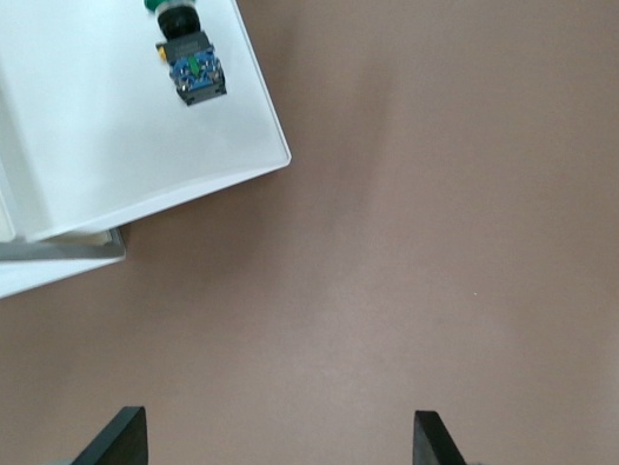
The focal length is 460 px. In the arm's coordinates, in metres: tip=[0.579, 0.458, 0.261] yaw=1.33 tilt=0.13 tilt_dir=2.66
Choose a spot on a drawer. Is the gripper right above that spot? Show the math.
Drawer: pixel (90, 137)
Going straight down, the gripper lands at: (292, 321)
Offset right in the image ≈ -0.152 m
Offset up in the image ≈ 0.153 m
Image right, in the arm's axes = (cos(yaw), sin(yaw)) = (cos(1.33), sin(1.33)) = (0.238, 0.971)
Image up, in the arm's axes = (-sin(yaw), cos(yaw)) = (-0.971, 0.238)
Move = offset right * image right + offset up * image up = -0.152 * (0.238, 0.971) + 0.153 * (-0.971, 0.238) = (-0.185, -0.111) m
New position = tip + move = (0.579, 0.458) + (-0.185, -0.111) = (0.394, 0.347) m
Length of the move = sqrt((-0.185)^2 + (-0.111)^2) = 0.216 m
Lined up (within 0.02 m)? 0.216 >= 0.02, so no
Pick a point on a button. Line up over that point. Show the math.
Button: pixel (185, 42)
Going straight down, the gripper lands at: (292, 321)
Offset right in the image ≈ -0.073 m
Offset up in the image ≈ 0.213 m
Image right, in the arm's axes = (cos(yaw), sin(yaw)) = (cos(1.33), sin(1.33)) = (0.238, 0.971)
Image up, in the arm's axes = (-sin(yaw), cos(yaw)) = (-0.971, 0.238)
Move = offset right * image right + offset up * image up = -0.073 * (0.238, 0.971) + 0.213 * (-0.971, 0.238) = (-0.224, -0.020) m
New position = tip + move = (0.579, 0.458) + (-0.224, -0.020) = (0.355, 0.438) m
Length of the move = sqrt((-0.224)^2 + (-0.020)^2) = 0.225 m
Lined up to begin with (within 0.02 m)? 0.225 >= 0.02, so no
